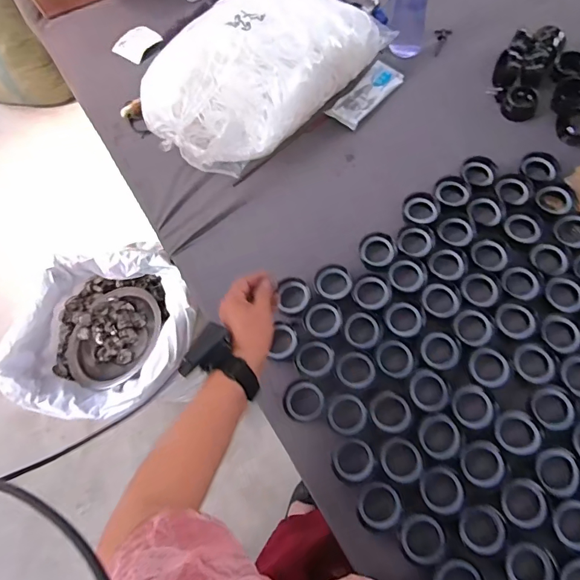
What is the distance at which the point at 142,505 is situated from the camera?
1.130 feet

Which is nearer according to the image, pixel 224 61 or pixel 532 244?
pixel 532 244

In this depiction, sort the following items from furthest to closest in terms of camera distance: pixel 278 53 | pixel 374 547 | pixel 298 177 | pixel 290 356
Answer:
pixel 298 177 → pixel 278 53 → pixel 290 356 → pixel 374 547

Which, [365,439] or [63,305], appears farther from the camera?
[63,305]

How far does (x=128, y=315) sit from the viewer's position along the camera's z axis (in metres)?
1.26

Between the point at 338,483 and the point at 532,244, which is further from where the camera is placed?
the point at 532,244

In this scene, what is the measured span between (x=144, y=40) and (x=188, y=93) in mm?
421

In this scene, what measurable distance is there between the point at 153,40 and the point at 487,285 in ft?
3.35

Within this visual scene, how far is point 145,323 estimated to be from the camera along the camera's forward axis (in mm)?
1256

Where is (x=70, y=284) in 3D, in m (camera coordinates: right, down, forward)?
(-0.590, -0.014, 1.097)

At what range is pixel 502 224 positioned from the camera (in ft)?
2.37

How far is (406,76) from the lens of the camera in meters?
0.91

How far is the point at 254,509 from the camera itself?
1272 mm

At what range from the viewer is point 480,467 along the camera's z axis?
56.4cm

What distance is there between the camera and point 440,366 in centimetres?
63.4

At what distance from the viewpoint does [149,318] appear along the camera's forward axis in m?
1.25

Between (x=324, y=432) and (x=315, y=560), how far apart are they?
0.625 ft

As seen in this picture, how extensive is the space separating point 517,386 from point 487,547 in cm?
23.7

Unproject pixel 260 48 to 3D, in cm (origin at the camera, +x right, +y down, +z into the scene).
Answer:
(-5.4, -45.6, 75.5)

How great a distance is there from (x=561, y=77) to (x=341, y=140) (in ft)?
1.63

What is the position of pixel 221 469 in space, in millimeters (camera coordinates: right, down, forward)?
(-217, 574, 1255)

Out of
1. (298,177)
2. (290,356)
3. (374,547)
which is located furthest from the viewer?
(298,177)

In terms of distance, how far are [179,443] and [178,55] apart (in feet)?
2.35
